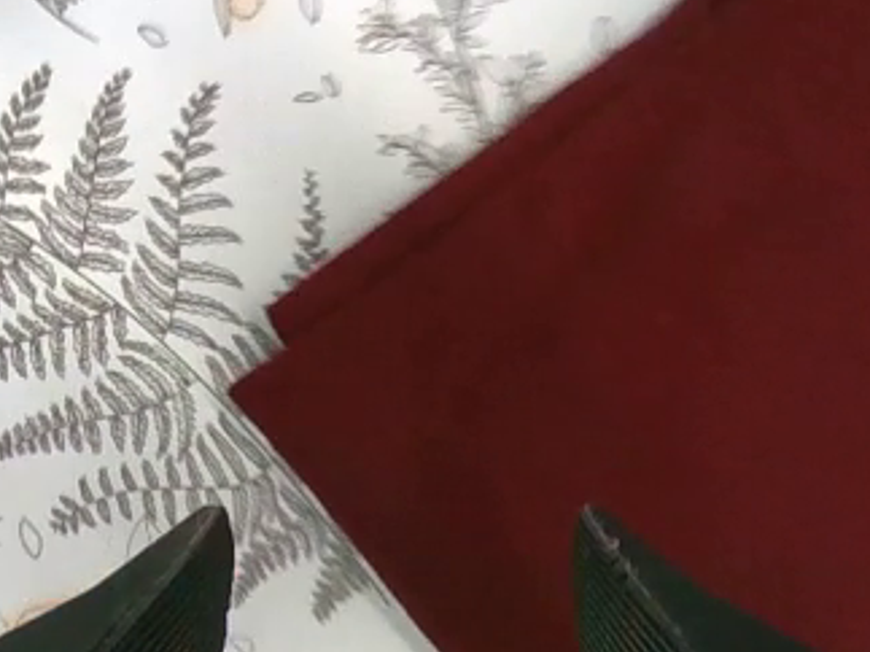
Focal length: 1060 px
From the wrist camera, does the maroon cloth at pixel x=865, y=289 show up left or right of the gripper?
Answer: right
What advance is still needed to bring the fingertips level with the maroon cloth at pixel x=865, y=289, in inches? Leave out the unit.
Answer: 2.9
